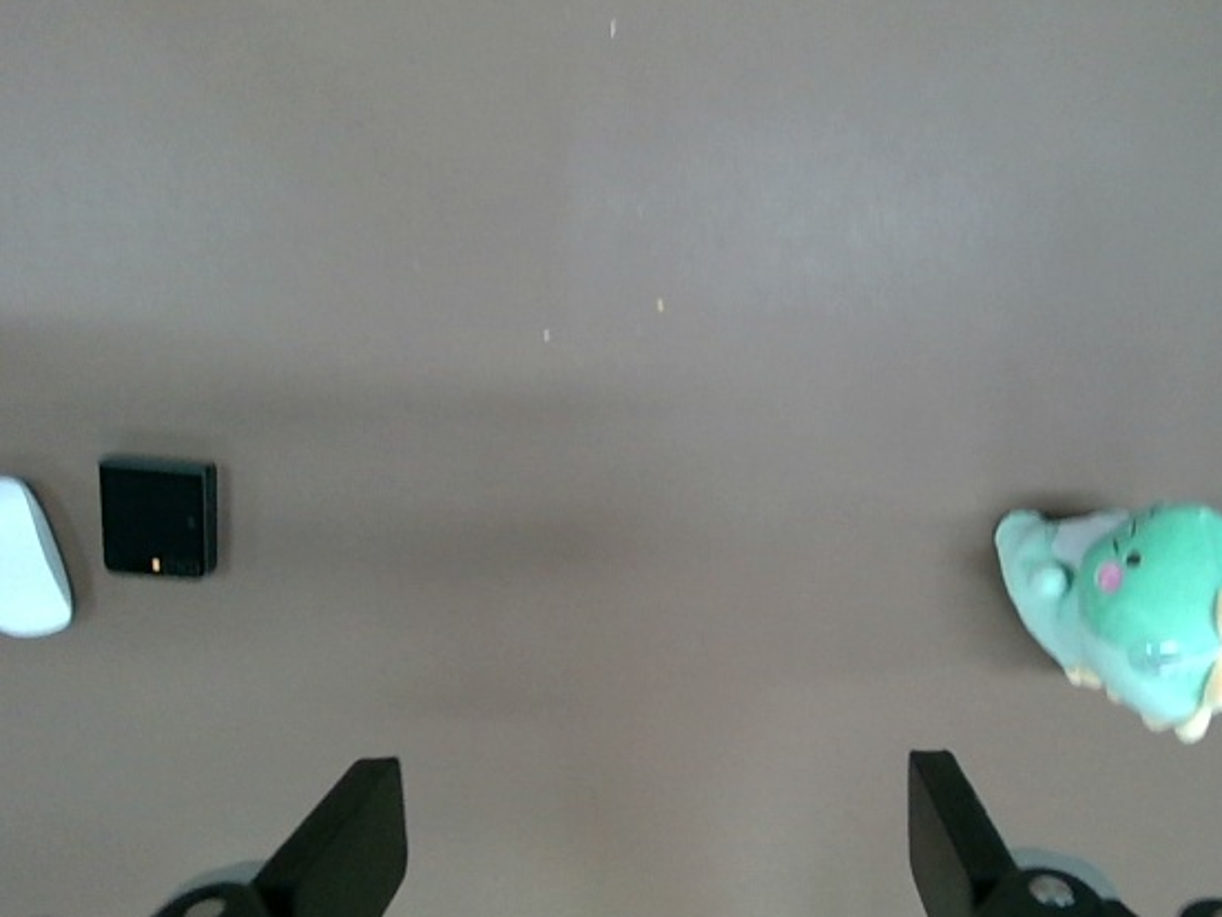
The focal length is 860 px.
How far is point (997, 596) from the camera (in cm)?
63.7
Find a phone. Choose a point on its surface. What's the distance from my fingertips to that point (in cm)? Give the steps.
Where the fingertips would meet: pixel (657, 769), depth ≈ 16.4 cm
Phone: pixel (158, 517), depth ≈ 59.2 cm
Ahead = object depth − fingertip depth = 59.2 − 16.4 = 42.8 cm
Right of the fingertips ≈ -37.6 cm
Down from the fingertips ≈ -1.8 cm
Total distance = √(ahead² + right² + down²) = √(42.8² + (-37.6)² + (-1.8)²) = 57.0 cm
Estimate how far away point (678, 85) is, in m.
0.560
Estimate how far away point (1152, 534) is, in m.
0.477
